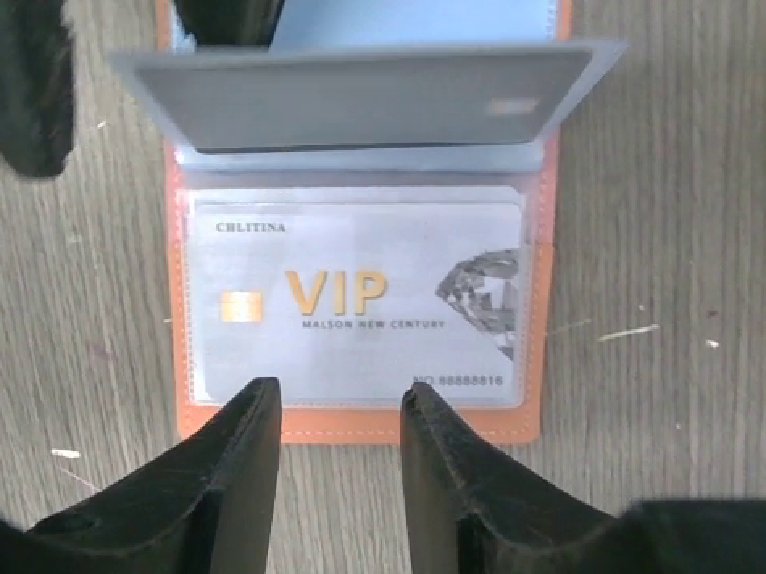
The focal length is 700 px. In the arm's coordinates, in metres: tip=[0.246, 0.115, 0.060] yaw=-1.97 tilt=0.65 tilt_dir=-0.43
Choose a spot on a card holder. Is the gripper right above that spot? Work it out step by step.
Card holder: pixel (407, 94)
Where the gripper would land: (334, 342)
Offset right in the image ≈ 0.015 m
Offset up in the image ≈ 0.063 m
Image right, in the arm's axes = (cos(yaw), sin(yaw)) = (cos(-1.97), sin(-1.97)) = (-0.389, -0.921)
Image up, in the arm's axes = (-sin(yaw), cos(yaw)) = (0.921, -0.389)
Move = offset right × image right + offset up × image up = 0.015 × (-0.389, -0.921) + 0.063 × (0.921, -0.389) = (0.052, -0.038) m
New position = tip + move = (0.246, 0.115) + (0.052, -0.038) = (0.298, 0.077) m
Distance to move = √(0.052² + (-0.038)²) = 0.064 m
Lined up (within 0.02 m)? 0.064 ≥ 0.02, so no
